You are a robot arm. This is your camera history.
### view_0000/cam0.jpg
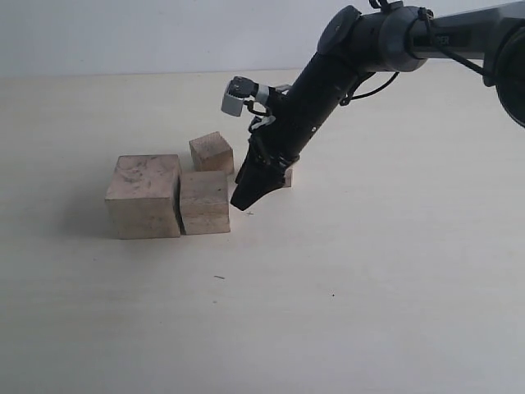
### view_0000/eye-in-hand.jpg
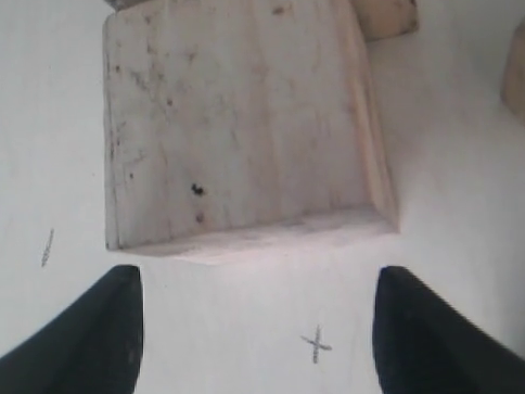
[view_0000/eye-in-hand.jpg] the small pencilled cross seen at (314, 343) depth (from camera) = 16.1 cm
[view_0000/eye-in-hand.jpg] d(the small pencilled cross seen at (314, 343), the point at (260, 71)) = 8.6 cm
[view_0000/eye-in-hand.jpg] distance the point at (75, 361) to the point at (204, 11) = 7.9 cm
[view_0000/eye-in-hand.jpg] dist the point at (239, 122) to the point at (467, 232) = 7.7 cm
